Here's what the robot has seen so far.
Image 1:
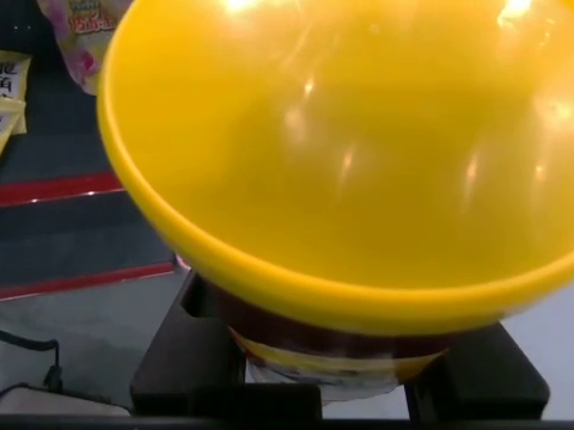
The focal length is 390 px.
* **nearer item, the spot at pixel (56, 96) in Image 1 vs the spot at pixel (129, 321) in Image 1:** the spot at pixel (56, 96) in Image 1
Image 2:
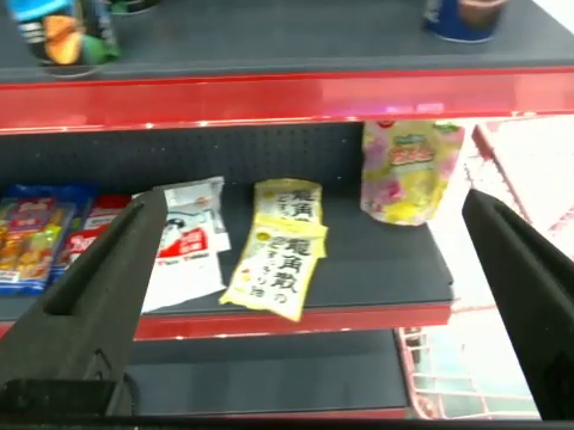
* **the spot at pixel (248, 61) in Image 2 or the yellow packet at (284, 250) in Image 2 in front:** the spot at pixel (248, 61) in Image 2
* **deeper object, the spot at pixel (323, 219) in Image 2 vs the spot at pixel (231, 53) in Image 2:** the spot at pixel (323, 219) in Image 2
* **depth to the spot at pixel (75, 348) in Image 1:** 1047 mm
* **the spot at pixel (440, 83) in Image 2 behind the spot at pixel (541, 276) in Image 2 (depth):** 242 mm
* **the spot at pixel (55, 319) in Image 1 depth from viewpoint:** 1061 mm
